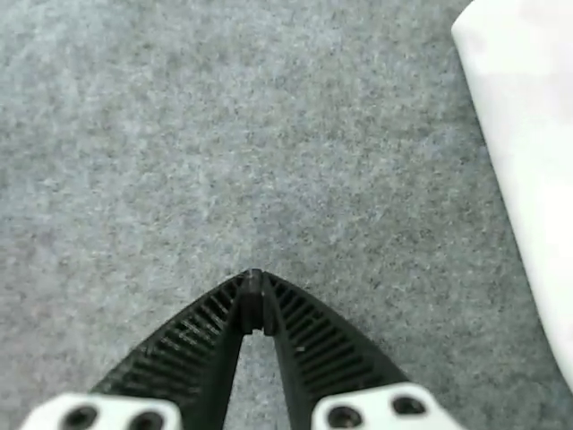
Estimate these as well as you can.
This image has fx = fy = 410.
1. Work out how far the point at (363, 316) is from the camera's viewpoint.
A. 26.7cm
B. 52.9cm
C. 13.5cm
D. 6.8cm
C
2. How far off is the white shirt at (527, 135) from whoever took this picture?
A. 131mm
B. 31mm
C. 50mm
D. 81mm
A
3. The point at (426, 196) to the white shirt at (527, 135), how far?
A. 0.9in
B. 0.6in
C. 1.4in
C
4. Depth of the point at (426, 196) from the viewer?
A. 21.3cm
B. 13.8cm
B
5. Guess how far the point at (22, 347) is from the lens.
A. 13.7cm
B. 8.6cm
A
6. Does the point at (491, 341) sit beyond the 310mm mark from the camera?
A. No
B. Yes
A
